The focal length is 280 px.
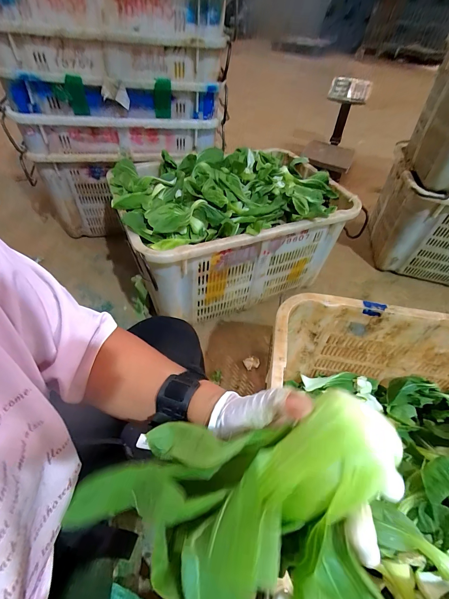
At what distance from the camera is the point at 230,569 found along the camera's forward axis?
0.16 m

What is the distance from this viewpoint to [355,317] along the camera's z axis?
1.906 ft

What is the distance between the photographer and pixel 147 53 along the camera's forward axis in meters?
0.77

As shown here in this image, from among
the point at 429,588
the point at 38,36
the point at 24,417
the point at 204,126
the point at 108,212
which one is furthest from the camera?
the point at 108,212

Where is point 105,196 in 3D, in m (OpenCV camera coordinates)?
(-0.437, -0.376, 1.028)

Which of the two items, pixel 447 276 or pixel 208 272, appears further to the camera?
pixel 447 276

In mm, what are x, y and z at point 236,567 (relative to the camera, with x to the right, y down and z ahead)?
(7, 157, 164)

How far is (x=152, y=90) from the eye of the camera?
32.68 inches

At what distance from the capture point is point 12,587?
197 mm

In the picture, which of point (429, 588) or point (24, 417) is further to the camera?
point (429, 588)

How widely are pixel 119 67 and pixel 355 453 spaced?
3.309 feet

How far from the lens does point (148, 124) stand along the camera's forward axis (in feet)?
2.86

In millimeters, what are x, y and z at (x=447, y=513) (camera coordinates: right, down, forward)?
(357, 342, 449)

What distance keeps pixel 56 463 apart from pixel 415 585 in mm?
545

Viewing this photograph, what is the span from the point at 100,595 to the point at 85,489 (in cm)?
31.2

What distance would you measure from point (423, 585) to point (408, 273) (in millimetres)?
994

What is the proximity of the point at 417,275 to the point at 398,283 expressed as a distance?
0.252 ft

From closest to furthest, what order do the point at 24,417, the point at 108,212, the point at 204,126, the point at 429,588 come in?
the point at 24,417
the point at 429,588
the point at 204,126
the point at 108,212

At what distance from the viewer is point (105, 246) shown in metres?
1.16

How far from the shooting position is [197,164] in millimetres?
868

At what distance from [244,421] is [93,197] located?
105.6 centimetres

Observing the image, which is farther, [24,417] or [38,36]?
[38,36]

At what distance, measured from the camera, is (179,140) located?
964 millimetres
